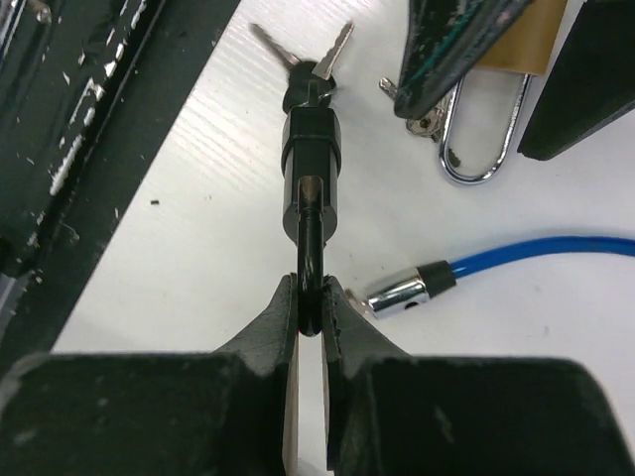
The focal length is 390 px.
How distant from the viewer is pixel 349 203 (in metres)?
0.264

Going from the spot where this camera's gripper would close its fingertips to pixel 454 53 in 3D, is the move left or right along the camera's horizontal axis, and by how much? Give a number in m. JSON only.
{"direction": "right", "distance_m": 0.041}

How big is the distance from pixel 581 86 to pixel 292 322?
0.458 feet

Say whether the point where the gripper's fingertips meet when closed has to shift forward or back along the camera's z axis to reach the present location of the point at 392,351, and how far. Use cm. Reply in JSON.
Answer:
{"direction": "back", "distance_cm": 7.1}

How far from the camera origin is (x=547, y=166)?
253mm

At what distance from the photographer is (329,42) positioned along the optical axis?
233mm

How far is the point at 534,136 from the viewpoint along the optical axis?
16.0 cm

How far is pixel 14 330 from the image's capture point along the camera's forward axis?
320 millimetres

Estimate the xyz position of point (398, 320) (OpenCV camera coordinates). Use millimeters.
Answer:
(61, 61, 291)

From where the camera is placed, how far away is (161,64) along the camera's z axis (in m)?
0.253

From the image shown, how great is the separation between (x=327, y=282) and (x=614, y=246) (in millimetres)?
237

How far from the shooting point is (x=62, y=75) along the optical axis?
23.9cm

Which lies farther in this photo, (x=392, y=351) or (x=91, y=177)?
(x=91, y=177)

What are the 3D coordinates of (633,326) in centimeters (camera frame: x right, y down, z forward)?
(23.9, 6.6, 29.0)

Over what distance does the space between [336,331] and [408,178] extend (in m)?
0.186

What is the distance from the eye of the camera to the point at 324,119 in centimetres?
16.2

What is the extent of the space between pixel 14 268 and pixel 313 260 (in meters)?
0.271

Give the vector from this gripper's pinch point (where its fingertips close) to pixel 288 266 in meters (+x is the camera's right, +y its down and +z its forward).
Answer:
(-0.019, 0.003, 0.129)

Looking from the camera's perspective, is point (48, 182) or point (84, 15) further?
point (48, 182)

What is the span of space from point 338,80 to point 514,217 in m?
0.150

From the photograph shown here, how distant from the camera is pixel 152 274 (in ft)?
0.931

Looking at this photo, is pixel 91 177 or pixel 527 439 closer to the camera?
pixel 527 439

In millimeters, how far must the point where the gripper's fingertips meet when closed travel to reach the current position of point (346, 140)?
130

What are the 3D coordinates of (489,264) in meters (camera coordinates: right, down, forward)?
(0.116, 0.017, 0.260)

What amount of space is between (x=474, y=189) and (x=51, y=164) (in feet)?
0.934

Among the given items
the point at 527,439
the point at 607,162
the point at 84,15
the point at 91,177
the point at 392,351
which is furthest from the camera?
the point at 91,177

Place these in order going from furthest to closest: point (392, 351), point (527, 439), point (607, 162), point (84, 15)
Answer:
point (607, 162) → point (84, 15) → point (392, 351) → point (527, 439)
